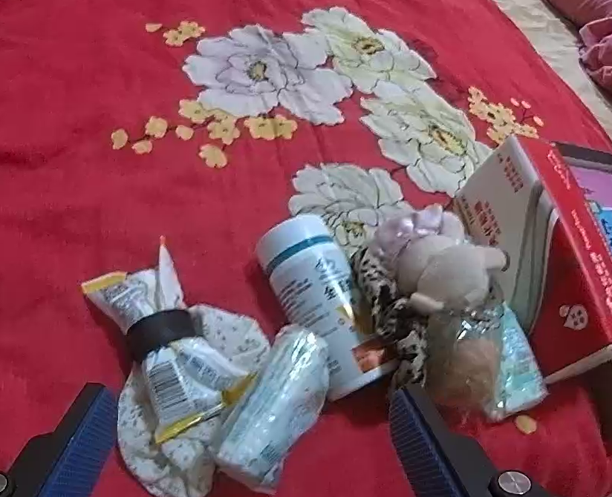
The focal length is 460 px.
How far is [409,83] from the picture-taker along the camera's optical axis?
18.75 inches

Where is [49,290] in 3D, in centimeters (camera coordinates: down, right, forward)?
(2.4, -15.4, 24.6)

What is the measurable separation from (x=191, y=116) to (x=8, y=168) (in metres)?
0.154

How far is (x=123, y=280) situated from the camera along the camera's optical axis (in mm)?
251

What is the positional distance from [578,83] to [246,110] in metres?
0.638

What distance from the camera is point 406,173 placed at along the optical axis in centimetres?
38.1

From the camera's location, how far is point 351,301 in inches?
10.20

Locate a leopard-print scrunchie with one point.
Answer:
[389,318]

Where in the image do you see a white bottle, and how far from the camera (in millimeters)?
(315, 303), 260 millimeters

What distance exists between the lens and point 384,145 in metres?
0.393

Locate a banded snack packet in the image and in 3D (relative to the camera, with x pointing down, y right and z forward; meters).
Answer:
[155, 333], at (0.044, -0.078, 0.228)

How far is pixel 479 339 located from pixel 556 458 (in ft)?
0.403

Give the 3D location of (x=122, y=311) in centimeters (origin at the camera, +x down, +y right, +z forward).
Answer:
(3.4, -10.0, 23.4)

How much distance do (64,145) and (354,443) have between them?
0.292 meters

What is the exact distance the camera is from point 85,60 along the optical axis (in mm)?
370

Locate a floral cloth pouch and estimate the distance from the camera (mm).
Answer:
(177, 471), 203 mm

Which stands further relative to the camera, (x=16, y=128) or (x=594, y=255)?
(x=16, y=128)

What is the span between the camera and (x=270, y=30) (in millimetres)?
457

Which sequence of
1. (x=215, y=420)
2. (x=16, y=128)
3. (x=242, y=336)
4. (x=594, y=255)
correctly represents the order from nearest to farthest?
(x=215, y=420), (x=242, y=336), (x=594, y=255), (x=16, y=128)

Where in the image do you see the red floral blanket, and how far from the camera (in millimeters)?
(29, 118), 315 millimeters

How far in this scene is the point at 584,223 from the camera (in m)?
0.298

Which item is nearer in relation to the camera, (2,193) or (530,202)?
(2,193)

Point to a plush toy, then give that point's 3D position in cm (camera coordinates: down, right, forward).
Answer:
[445, 274], at (1.4, 7.7, 24.6)
